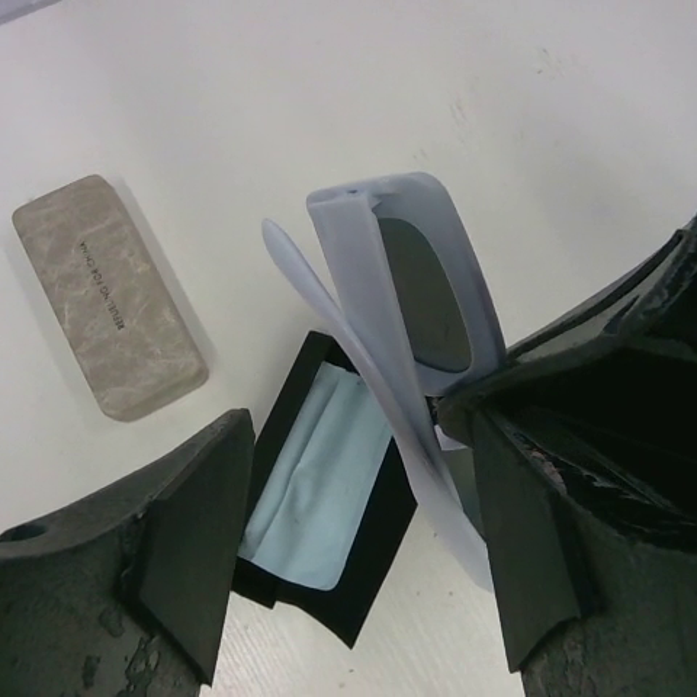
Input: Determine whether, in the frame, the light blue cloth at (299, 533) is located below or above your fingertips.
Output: below
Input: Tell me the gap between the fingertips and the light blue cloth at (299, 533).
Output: about 22.5 centimetres
